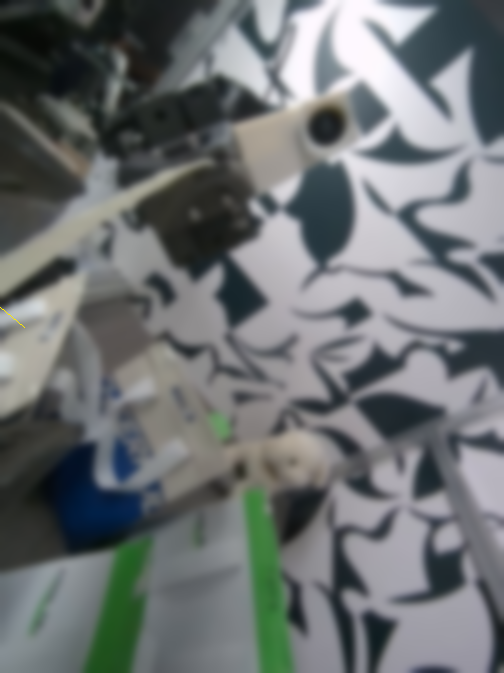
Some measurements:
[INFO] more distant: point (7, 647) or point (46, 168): point (7, 647)
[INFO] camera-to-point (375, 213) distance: 657 mm
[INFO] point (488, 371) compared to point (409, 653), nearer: point (409, 653)
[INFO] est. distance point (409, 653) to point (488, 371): 522 mm
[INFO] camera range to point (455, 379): 717 mm
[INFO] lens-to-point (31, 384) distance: 277 mm
